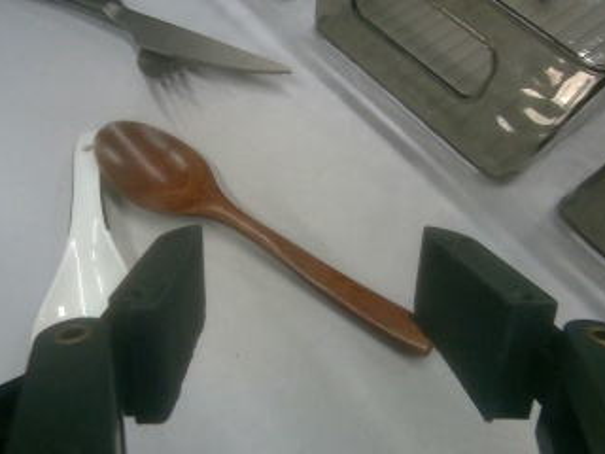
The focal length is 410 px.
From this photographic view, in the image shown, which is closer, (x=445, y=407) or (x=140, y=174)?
(x=445, y=407)

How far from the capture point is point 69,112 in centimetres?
22.5

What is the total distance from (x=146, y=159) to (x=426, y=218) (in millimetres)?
138

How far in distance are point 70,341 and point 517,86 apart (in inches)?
7.02

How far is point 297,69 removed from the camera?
9.58 inches

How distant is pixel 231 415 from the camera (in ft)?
0.537

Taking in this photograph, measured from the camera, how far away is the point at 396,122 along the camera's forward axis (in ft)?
0.749

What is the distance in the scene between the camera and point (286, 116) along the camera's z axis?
0.749ft

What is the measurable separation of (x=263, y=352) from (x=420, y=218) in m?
0.098

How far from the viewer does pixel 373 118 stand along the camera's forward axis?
9.03 inches

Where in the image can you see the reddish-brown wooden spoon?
(239, 222)

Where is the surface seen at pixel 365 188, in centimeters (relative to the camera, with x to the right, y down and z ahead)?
(3.2, -2.0, 21.0)

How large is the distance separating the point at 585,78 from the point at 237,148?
150mm

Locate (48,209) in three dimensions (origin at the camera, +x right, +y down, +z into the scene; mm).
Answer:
(-129, -9, 199)

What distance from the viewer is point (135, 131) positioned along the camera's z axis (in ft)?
0.655

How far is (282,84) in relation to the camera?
0.238m

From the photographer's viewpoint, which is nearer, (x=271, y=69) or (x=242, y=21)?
(x=271, y=69)

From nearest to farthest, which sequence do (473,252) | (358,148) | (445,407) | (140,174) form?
(473,252) < (445,407) < (140,174) < (358,148)
